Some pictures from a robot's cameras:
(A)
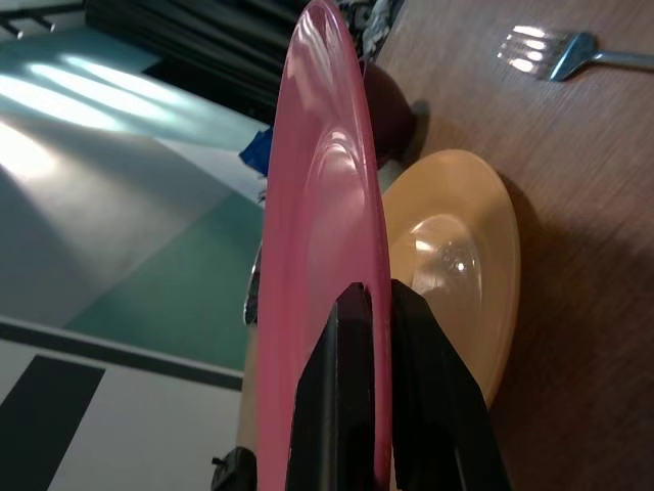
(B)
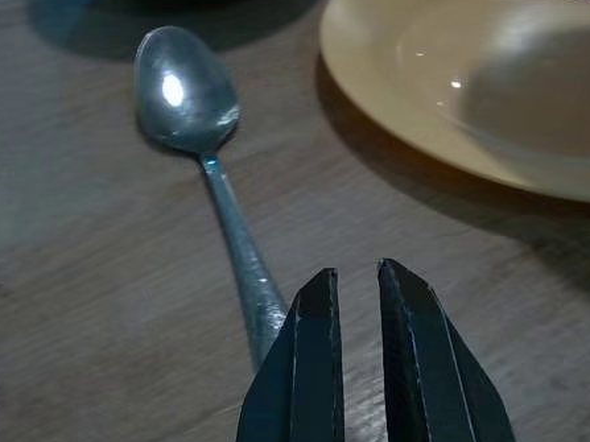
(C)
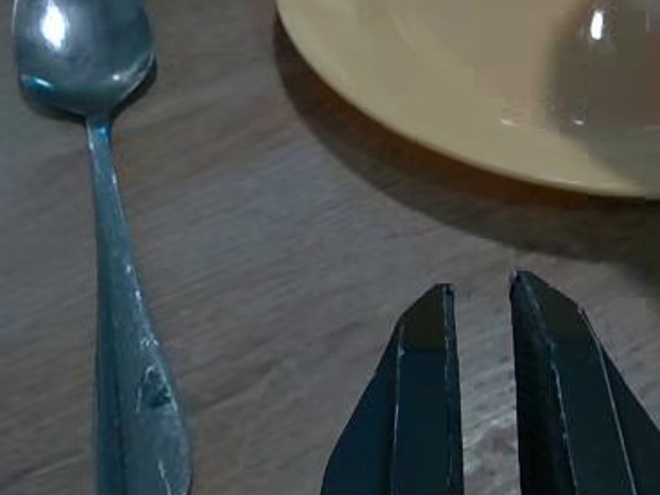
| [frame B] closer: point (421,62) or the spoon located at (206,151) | The spoon located at (206,151) |
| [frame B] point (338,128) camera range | 8 inches |
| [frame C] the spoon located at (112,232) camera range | 7 inches |
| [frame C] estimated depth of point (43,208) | 7 inches |
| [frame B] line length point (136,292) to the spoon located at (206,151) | 2 inches |
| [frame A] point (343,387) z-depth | 3 inches |
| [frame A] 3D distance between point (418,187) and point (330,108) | 5 inches |
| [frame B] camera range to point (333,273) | 4 inches |
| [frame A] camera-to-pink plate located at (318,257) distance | 7 inches |
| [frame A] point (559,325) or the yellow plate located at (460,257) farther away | The yellow plate located at (460,257) |
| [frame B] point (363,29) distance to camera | 9 inches |
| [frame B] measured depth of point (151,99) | 8 inches |
